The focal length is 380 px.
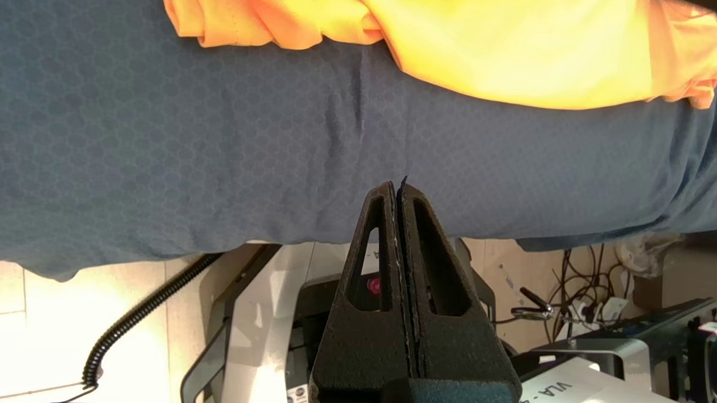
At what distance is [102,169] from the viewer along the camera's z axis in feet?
0.590

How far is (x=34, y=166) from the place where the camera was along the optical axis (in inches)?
6.65

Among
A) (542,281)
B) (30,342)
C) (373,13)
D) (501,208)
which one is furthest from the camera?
(542,281)

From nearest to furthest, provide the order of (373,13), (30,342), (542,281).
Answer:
1. (373,13)
2. (30,342)
3. (542,281)

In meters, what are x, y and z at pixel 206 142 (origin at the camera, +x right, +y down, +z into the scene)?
(-0.077, -0.030, 0.194)

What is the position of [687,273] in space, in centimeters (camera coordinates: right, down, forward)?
(109.0, 24.0, 125.0)

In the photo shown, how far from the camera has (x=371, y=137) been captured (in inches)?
9.09

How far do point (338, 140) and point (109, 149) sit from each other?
0.113 metres

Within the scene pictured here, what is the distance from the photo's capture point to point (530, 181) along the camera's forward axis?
0.316 meters

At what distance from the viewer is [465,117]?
0.857 feet

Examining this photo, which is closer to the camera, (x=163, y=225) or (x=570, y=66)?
(x=163, y=225)

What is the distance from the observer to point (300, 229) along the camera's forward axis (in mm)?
267

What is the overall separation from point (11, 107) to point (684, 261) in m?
1.667

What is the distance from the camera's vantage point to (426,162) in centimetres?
26.1

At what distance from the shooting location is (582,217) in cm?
38.8

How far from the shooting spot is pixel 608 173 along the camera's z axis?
35.9cm

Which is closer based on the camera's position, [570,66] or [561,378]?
[570,66]

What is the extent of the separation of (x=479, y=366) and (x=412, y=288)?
0.070 ft

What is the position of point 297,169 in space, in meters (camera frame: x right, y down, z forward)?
(-0.035, -0.019, 0.222)

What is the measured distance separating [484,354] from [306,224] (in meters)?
0.198

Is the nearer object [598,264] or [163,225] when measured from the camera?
[163,225]

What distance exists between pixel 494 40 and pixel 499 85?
0.030m

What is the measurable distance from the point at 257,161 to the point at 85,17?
0.306ft
